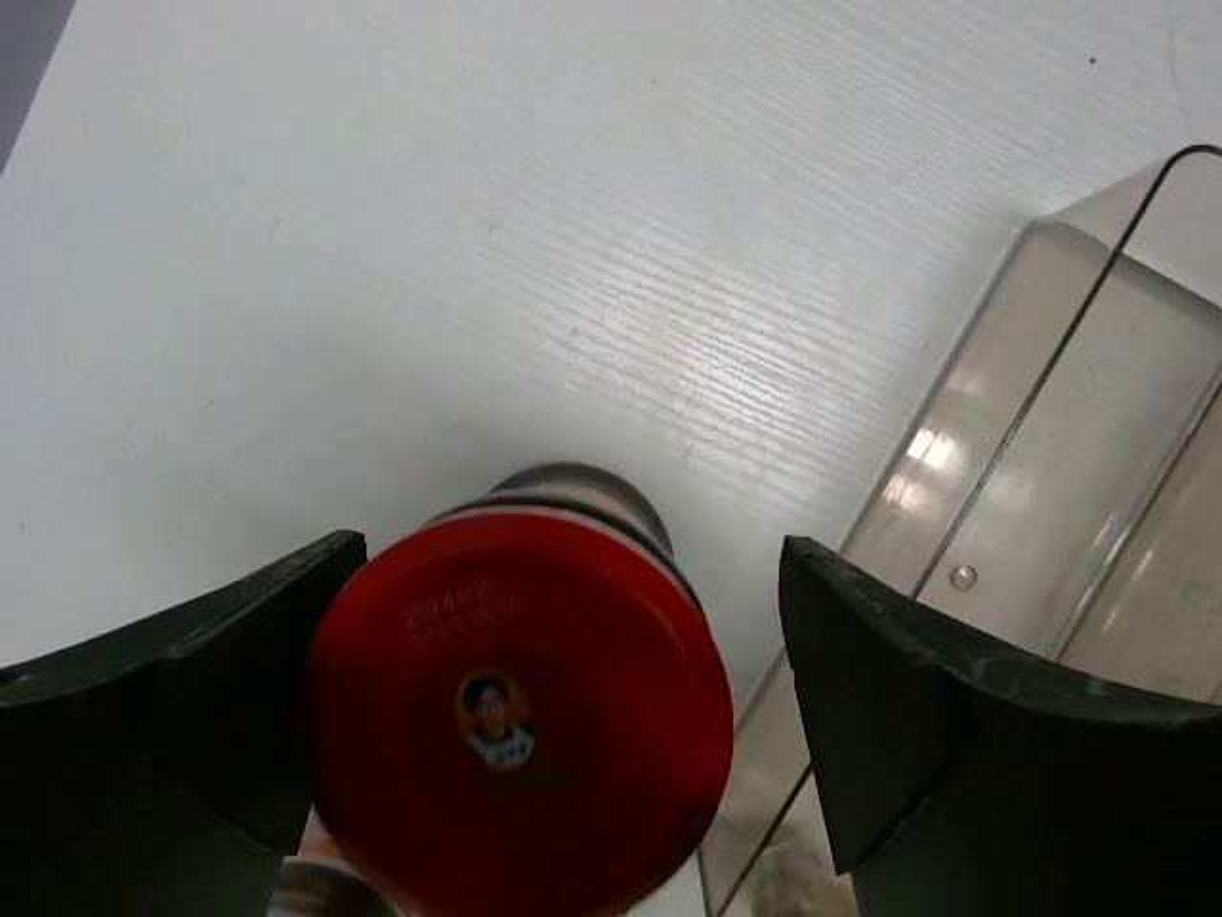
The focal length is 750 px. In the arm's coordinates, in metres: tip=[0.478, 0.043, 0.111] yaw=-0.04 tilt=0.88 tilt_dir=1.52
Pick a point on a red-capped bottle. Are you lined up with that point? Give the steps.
Red-capped bottle: at (516, 736)
Spot straight below the gripper: (569, 550)
Offset right in the picture ≈ -0.006 m
Offset up in the picture ≈ -0.020 m
Picture right, in the arm's axes = (cos(yaw), sin(yaw)) = (cos(-0.04), sin(-0.04)) = (0.999, -0.040)
Picture up, in the arm's axes = (-sin(yaw), cos(yaw)) = (0.040, 0.999)
Move = offset right · picture right + offset up · picture up = -0.006 · (0.999, -0.040) + (-0.020) · (0.040, 0.999) = (-0.007, -0.020) m
Goal = tip + move = (0.478, 0.043) + (-0.007, -0.020) = (0.471, 0.023) m
Distance to move = √((-0.007)² + (-0.020)²) = 0.021 m
Lined up (within 0.02 m)? 0.021 ≥ 0.02, so no
